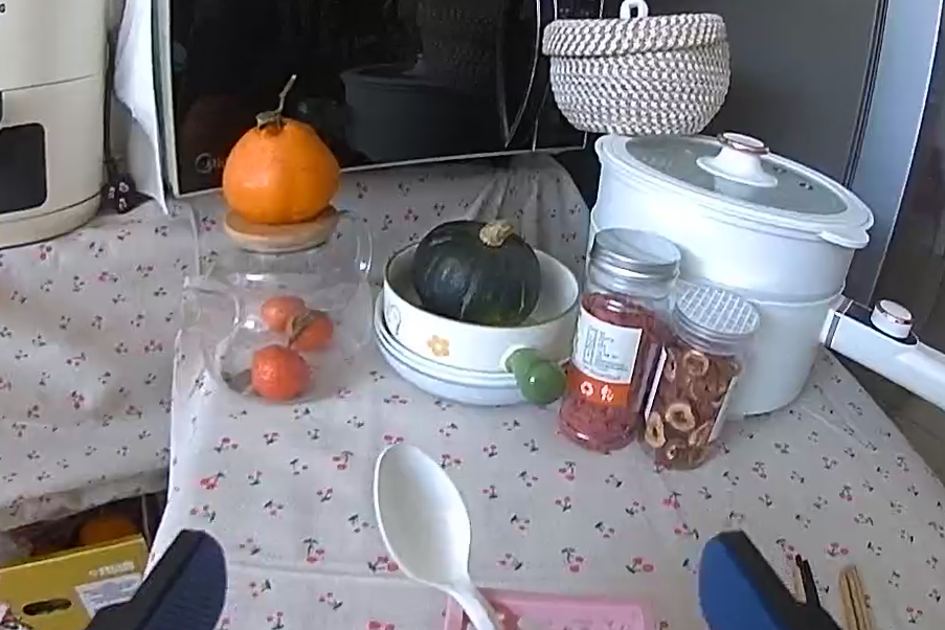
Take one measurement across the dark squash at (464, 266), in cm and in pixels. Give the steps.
True span ~ 9.8 cm
Opposite edges: (412, 253), (541, 287)
Span in the image = sqrt((541 - 412)**2 + (287 - 253)**2) = 133 px
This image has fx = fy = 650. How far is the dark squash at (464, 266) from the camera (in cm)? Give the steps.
Distance = focal length * true span / span in the image = 650 * 9.8 / 133 = 47.9 cm
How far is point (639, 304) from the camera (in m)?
0.387
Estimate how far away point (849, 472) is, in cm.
43.6
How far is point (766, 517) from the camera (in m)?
0.396
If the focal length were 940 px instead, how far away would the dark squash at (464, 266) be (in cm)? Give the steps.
Distance = focal length * true span / span in the image = 940 * 9.8 / 133 = 69.3 cm
